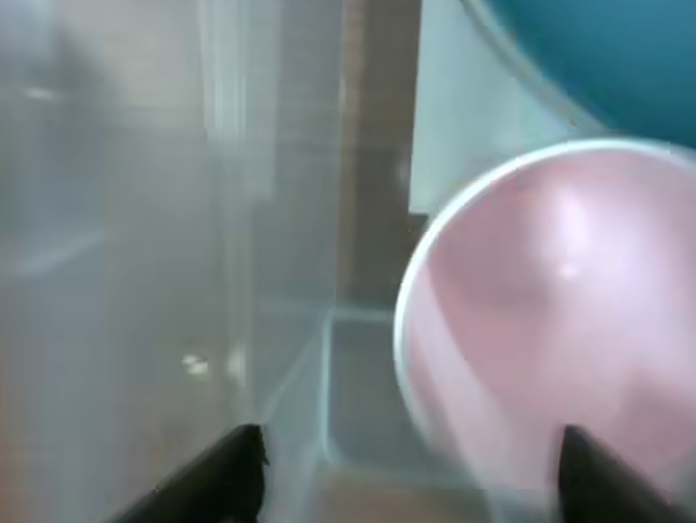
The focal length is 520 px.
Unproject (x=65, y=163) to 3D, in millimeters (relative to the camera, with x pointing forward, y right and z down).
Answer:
(201, -100, -35)

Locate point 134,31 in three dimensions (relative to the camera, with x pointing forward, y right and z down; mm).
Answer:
(183, -70, -76)

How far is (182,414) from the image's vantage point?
0.228 m

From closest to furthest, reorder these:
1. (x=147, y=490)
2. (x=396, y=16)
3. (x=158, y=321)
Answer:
1. (x=396, y=16)
2. (x=158, y=321)
3. (x=147, y=490)

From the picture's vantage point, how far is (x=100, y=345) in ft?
0.730

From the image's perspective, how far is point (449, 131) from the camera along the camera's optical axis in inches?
6.97

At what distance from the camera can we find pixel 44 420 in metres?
0.238

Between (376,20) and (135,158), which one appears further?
(135,158)

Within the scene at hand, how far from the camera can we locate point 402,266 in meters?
0.194

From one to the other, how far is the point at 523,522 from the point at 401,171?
0.164 m

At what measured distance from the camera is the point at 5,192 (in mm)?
207

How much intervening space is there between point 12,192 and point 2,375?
79mm

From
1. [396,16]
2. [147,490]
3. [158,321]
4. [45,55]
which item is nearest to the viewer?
[396,16]

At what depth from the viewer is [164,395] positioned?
226 millimetres

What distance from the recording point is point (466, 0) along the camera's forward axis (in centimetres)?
16.4

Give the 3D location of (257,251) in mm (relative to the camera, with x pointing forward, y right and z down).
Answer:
(201, -33, -4)

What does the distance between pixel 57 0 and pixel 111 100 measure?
0.111 ft

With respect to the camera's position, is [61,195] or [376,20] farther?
[61,195]

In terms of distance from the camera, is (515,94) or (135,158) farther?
(135,158)

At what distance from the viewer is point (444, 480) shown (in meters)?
0.221

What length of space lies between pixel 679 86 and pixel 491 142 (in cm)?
6.0

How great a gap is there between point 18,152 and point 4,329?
73mm

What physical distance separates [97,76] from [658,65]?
0.184m
